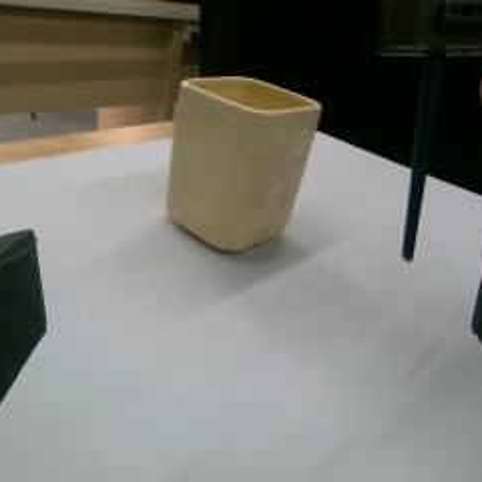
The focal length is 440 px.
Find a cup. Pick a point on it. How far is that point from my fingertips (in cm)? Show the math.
Where the fingertips would meet: at (251, 248), depth: about 11.2 cm
Cup: at (246, 123), depth: about 27.7 cm
Forward = object depth - fingertip depth = 27.7 - 11.2 = 16.5 cm
Right of the fingertips: about 1.1 cm
Down from the fingertips: about -7.7 cm
Total distance = sqrt(forward^2 + right^2 + down^2) = sqrt(16.5^2 + 1.1^2 + (-7.7)^2) = 18.2 cm
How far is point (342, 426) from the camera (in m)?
0.218
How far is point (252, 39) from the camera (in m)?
1.396
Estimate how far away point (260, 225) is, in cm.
32.8
